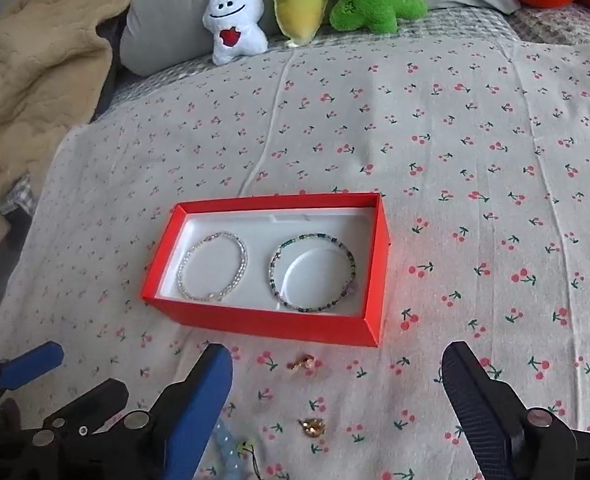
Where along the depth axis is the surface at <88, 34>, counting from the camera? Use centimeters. Roughly 61.8 centimeters.
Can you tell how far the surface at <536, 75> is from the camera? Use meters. Maybe 0.318 meters.
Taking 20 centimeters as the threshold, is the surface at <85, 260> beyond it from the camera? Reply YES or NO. YES.
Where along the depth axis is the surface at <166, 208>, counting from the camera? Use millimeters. Roughly 395 millimeters from the viewpoint.
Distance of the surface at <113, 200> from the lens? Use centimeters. About 46.5 centimeters.
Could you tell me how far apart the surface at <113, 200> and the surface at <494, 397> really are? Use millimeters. Somewhere around 512 millimeters.
